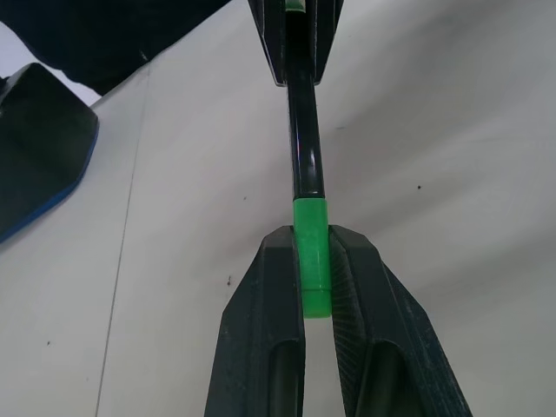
How far off is the bright green cap at pixel [312, 260] from whoever took this picture in centimeters? Roughly is fine. Format: JSON
=> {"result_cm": 9}
does the camera sit more than 5 centimeters from pixel [316, 245]
Format: JSON
=> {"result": true}
How long would a straight line from pixel [298, 232] to pixel [1, 255] be in centimeters? Roughly is fine. Format: JSON
=> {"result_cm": 48}
Camera distance of pixel [298, 232] in centimeters? Roughly is fine. Format: JSON
=> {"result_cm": 9}
From the camera, how far is pixel [442, 65] in centimeters? Roughly is fine. Format: JSON
=> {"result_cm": 22}
Report the point-to-point distance between pixel [135, 262] and the bright green cap at pixel [312, 260]. Report lengths in centimeters. Roughly is fine. Format: JSON
=> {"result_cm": 21}
Out of pixel [112, 247] and pixel [420, 26], which is closer in? Format: JSON
=> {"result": "pixel [420, 26]"}
